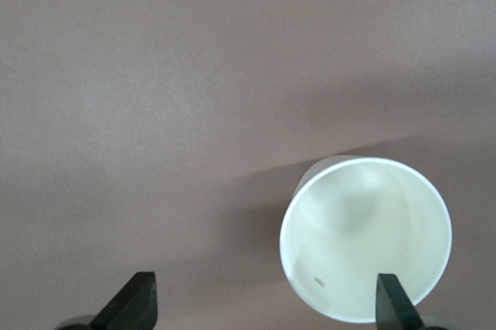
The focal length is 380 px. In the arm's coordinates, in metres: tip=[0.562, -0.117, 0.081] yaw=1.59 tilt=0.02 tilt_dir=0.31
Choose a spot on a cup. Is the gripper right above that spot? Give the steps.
Cup: at (366, 240)
Where the gripper would land: (273, 231)
Error right in the picture ≈ 0.058 m
Error up in the picture ≈ -0.002 m
Picture right, in the arm's axes = (cos(yaw), sin(yaw)) = (cos(1.59), sin(1.59)) = (-0.019, 1.000)
Picture up, in the arm's axes = (-sin(yaw), cos(yaw)) = (-1.000, -0.019)
Move = error right * picture right + error up * picture up = 0.058 * (-0.019, 1.000) + (-0.002) * (-1.000, -0.019) = (0.001, 0.058) m
Goal = tip + move = (0.562, -0.117) + (0.001, 0.058) = (0.563, -0.059) m
Distance to move = sqrt(0.001^2 + 0.058^2) = 0.058 m
Lined up (within 0.02 m)? 0.058 >= 0.02, so no
